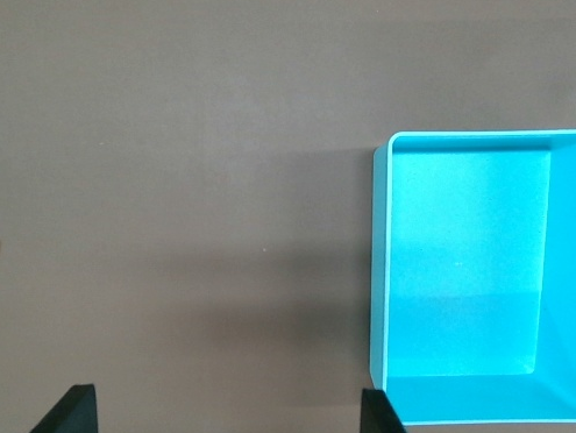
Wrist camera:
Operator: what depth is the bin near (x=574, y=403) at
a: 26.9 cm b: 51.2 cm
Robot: b
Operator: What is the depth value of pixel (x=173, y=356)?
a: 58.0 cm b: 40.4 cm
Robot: a
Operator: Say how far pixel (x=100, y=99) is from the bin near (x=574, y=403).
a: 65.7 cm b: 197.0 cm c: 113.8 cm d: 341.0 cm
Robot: a
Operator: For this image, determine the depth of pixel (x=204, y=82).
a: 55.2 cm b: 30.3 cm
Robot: a
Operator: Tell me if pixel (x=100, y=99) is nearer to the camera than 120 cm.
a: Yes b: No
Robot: a
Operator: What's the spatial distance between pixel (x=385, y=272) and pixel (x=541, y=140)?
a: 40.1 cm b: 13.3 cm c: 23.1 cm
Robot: c
